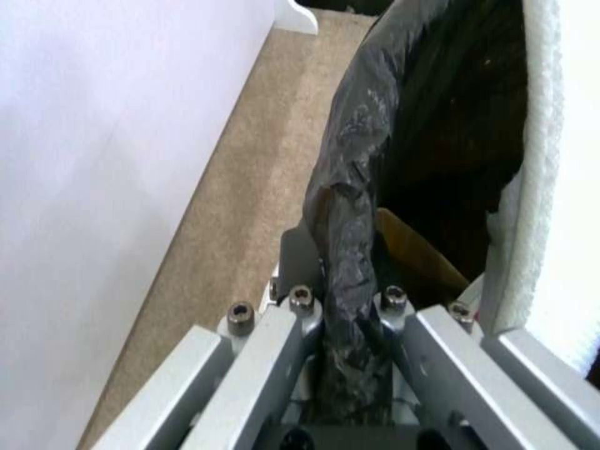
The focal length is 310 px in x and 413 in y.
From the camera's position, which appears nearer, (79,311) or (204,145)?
(79,311)

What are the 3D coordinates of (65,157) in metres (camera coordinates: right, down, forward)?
(-0.270, -0.056, 0.352)

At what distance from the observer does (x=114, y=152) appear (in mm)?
421

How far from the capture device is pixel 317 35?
92.8 cm

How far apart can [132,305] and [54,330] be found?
13.1 centimetres

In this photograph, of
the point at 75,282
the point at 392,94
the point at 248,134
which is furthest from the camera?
the point at 248,134

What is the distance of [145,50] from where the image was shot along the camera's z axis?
449 mm

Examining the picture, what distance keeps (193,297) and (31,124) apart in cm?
30.2

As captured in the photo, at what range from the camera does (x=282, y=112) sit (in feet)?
2.541

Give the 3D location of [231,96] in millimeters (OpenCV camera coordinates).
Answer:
(-164, -227, 740)

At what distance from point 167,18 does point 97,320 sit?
359 millimetres

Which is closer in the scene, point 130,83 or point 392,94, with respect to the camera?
point 392,94

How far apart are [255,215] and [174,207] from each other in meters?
0.154

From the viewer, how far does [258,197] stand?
0.652 meters

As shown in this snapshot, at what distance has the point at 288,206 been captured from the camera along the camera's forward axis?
0.644 metres

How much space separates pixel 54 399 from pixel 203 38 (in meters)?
0.495

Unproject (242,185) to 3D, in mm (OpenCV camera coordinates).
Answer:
(-123, -60, 666)

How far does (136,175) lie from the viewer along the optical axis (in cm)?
46.7

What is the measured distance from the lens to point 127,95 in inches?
16.89

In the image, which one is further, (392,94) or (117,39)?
(117,39)

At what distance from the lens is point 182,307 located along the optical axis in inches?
21.06

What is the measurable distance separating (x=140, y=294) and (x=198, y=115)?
10.92 inches

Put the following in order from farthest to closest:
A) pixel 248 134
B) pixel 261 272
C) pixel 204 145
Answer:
pixel 248 134 > pixel 204 145 > pixel 261 272
